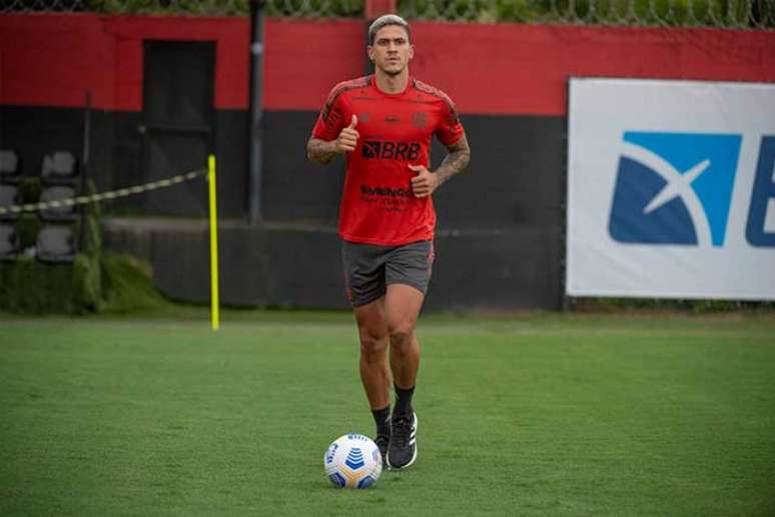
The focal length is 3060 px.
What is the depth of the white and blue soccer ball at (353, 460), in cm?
1470.3
